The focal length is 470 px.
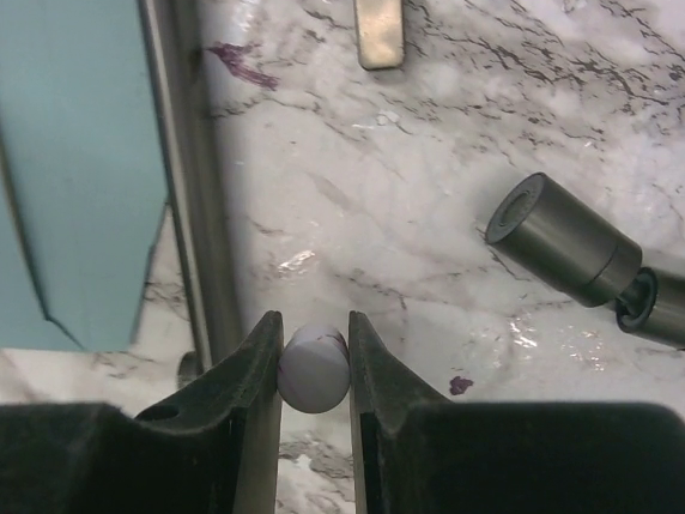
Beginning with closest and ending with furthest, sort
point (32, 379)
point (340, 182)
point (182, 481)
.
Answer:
point (182, 481) → point (340, 182) → point (32, 379)

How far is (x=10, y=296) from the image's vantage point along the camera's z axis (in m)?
0.204

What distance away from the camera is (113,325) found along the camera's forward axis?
200 mm

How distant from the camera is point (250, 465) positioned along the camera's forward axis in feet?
0.286

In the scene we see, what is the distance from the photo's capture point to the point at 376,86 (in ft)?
0.543

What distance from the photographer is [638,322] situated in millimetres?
151

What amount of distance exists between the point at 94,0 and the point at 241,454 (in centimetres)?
17.6

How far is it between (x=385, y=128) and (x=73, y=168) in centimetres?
12.6

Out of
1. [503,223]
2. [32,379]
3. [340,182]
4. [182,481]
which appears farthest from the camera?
[32,379]

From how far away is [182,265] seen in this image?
16.5cm

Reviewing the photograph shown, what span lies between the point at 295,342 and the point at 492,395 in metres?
0.096

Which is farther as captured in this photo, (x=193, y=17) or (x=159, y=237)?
(x=159, y=237)

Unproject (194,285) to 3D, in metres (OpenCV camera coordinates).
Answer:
(-0.052, 0.010, 0.165)

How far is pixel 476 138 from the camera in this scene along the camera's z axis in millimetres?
165

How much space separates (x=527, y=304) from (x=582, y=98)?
7.4 cm

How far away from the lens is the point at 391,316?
0.183 m

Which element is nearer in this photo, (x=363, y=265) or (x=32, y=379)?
(x=363, y=265)

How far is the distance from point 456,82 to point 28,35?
0.163 m

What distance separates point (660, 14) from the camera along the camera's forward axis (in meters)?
0.149

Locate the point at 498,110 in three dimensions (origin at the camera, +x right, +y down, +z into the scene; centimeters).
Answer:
(5.4, -5.0, 16.2)

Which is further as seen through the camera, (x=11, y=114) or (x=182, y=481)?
(x=11, y=114)

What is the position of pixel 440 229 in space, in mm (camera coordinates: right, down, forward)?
(36, -10, 173)

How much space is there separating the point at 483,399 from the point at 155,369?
139mm
